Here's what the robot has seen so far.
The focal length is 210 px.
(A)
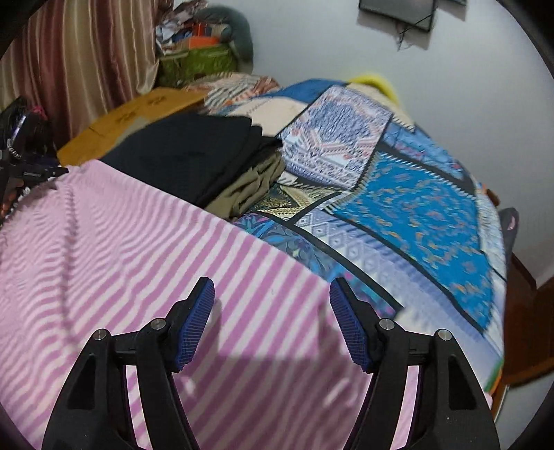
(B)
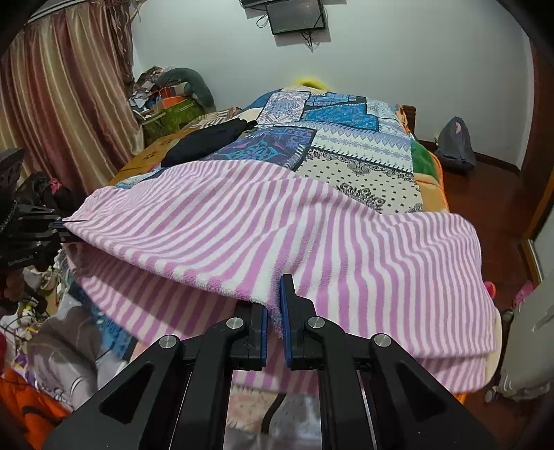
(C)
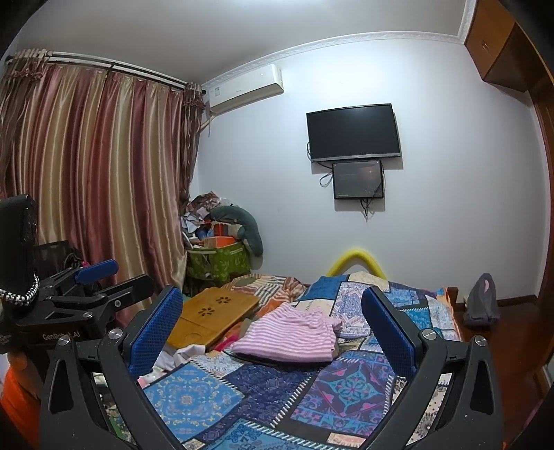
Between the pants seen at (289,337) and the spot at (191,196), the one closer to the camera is the pants seen at (289,337).
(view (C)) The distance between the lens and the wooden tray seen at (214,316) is 89.5 cm.
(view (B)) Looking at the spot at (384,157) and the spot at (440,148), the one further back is the spot at (440,148).
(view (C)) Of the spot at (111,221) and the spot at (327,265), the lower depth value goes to the spot at (111,221).
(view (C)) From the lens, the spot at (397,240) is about 149.8 cm away.
